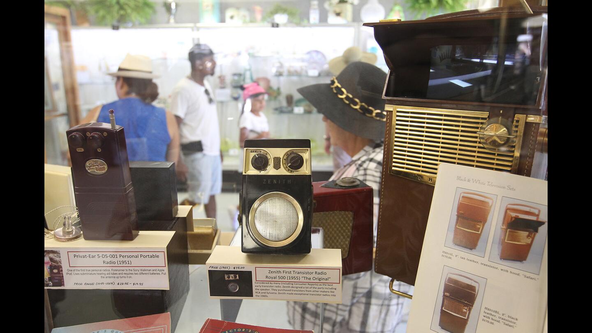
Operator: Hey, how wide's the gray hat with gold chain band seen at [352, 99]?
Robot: 34 cm
